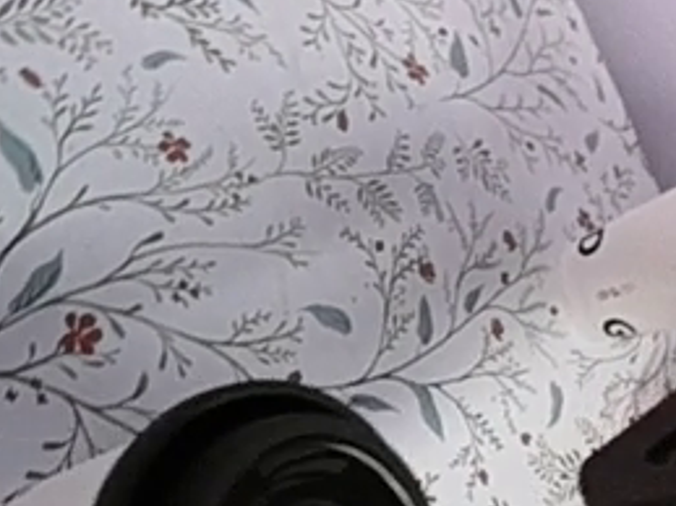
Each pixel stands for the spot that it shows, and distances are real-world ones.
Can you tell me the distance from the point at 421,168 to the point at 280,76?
0.093 meters

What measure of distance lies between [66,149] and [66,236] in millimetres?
32

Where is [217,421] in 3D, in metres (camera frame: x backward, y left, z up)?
(-0.166, 0.023, -0.032)

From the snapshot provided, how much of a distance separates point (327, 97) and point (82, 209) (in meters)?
0.152

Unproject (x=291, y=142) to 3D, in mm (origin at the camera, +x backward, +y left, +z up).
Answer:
(-382, 20, 48)

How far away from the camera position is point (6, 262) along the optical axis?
0.886 feet

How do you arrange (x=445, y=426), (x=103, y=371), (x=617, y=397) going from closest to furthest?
(x=103, y=371) → (x=445, y=426) → (x=617, y=397)

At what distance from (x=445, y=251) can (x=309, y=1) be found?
0.454 ft

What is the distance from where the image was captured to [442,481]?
1.267 feet

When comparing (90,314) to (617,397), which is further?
(617,397)

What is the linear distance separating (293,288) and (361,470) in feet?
0.602

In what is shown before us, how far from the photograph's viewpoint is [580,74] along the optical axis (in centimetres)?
62.6

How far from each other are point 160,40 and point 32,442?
17.2cm

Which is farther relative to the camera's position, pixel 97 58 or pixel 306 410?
pixel 97 58

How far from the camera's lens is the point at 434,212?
0.440 metres

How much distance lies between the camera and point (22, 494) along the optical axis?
227 millimetres

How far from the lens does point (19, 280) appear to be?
0.892 ft

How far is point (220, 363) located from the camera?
0.319 metres

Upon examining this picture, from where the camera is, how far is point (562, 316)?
1.638ft

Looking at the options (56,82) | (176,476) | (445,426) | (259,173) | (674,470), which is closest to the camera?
(176,476)

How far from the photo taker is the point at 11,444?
25.2cm

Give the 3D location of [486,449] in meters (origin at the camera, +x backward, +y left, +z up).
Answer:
(-0.416, -0.073, -0.092)

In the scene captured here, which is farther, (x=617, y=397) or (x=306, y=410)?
(x=617, y=397)
